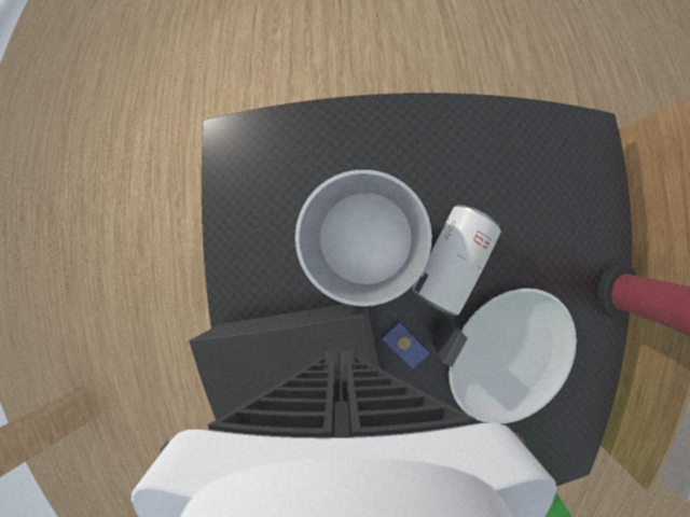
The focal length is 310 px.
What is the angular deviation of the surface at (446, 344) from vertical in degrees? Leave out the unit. 1
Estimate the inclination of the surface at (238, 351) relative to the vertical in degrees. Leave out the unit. 90
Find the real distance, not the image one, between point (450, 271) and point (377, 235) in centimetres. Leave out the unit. 10.9
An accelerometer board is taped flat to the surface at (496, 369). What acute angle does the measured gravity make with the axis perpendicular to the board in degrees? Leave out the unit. 0
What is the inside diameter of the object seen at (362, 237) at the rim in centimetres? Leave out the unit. 13.1
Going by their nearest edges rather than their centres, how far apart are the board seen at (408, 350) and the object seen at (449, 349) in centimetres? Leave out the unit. 1.1
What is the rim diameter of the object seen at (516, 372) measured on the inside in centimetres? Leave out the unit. 19.8
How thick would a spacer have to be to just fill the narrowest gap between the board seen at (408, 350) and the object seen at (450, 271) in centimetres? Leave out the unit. 4.4
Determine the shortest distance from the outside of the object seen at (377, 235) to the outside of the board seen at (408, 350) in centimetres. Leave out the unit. 5.3
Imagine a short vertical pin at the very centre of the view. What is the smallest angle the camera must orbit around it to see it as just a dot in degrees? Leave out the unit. 6
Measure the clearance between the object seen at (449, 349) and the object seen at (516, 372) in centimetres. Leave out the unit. 1.0
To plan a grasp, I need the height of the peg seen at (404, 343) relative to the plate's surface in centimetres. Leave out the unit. 1.0
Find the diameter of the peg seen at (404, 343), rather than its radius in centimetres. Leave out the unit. 1.6
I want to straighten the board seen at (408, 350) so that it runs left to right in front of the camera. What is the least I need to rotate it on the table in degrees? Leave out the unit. 45
